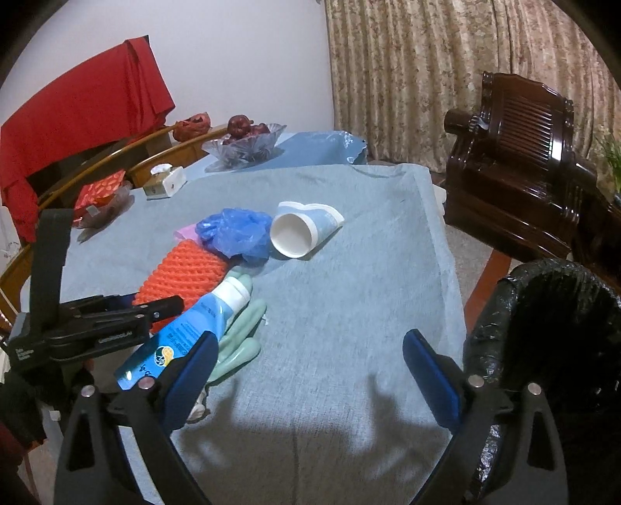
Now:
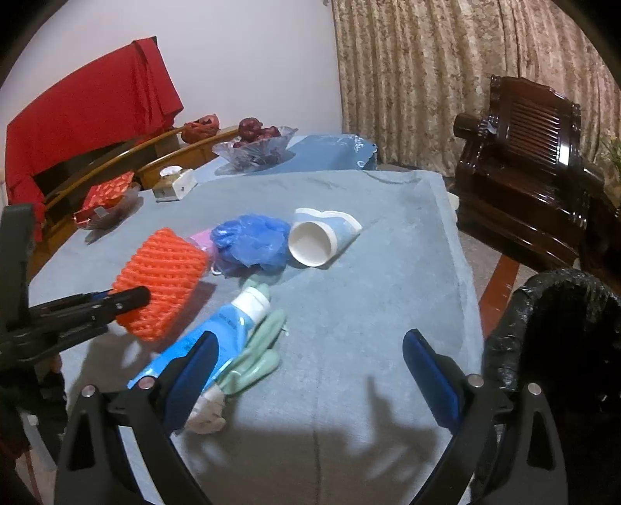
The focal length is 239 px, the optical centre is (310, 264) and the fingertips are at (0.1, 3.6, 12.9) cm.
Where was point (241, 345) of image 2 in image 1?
[220, 333]
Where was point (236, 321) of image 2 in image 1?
[216, 309]
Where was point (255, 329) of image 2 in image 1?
[235, 317]
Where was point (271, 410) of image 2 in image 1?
[250, 398]
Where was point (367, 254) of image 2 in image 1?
[350, 246]
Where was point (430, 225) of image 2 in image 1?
[413, 217]
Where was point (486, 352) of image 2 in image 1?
[468, 341]
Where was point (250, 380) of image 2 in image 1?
[229, 368]
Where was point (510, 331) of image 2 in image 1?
[494, 319]
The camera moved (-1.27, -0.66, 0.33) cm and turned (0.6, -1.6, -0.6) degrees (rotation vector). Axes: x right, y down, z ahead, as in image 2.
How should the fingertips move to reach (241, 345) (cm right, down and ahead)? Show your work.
In image 1: (220, 333)
Lens distortion: too large to triangulate
Depth ≈ 16.2 cm
Right of the camera ≈ -5.1 cm
Down from the camera ≈ 5.9 cm
From the fingertips = (right, down, depth) − fingertips = (-5.1, 5.9, 16.2) − (0.1, 3.6, 12.9) = (-5.2, 2.3, 3.3) cm
Between the fingers? no
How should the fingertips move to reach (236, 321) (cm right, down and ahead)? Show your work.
In image 1: (216, 309)
Lens distortion: too large to triangulate
Depth ≈ 17.0 cm
Right of the camera ≈ -5.5 cm
Down from the camera ≈ 4.2 cm
From the fingertips = (right, down, depth) − fingertips = (-5.5, 4.2, 17.0) − (0.1, 3.6, 12.9) = (-5.6, 0.6, 4.1) cm
Between the fingers? no
